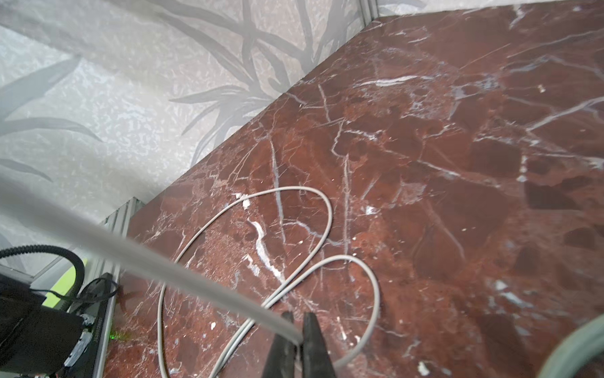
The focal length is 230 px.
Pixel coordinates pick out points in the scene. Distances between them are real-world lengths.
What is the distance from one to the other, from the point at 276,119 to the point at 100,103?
0.349 meters

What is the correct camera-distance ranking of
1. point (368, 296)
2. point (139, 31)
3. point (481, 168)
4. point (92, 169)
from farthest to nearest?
point (92, 169) > point (139, 31) > point (481, 168) > point (368, 296)

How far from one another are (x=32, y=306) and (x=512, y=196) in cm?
49.2

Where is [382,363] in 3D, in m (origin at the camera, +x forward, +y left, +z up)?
(0.156, -0.055, -0.112)

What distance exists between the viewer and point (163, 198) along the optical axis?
0.462 m

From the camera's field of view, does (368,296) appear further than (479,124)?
No

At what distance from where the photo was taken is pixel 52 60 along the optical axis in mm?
387

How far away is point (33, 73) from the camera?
0.382m

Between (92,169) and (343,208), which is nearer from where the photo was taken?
(343,208)

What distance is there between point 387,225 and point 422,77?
232 mm

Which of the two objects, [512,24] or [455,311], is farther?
[512,24]

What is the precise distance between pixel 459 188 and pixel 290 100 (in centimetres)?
36.4

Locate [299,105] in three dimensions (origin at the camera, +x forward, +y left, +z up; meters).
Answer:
(0.447, 0.006, 0.151)

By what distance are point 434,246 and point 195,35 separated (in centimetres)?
54.4

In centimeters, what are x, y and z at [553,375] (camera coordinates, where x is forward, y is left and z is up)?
(12.1, -13.0, -9.0)

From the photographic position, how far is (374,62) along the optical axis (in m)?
0.419

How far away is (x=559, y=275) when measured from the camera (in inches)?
5.77

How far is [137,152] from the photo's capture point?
0.506m

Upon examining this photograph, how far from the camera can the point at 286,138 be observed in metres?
0.394

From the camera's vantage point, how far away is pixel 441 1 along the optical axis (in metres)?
0.454

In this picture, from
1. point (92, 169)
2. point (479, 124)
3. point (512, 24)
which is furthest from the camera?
point (92, 169)

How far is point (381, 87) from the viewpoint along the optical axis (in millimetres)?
361

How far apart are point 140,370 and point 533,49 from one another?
1.809ft
